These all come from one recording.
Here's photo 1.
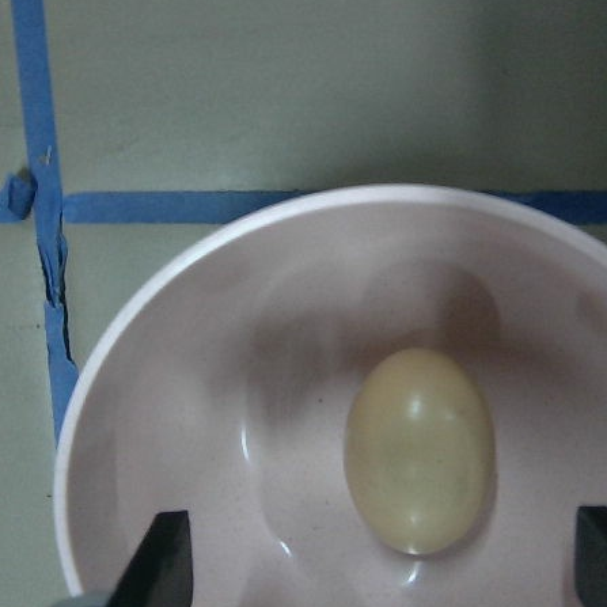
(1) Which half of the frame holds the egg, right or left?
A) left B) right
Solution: B) right
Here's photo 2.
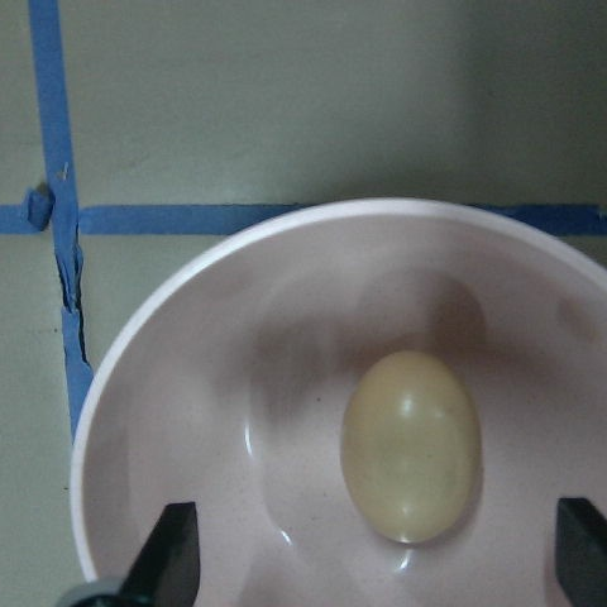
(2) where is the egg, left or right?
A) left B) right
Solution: B) right
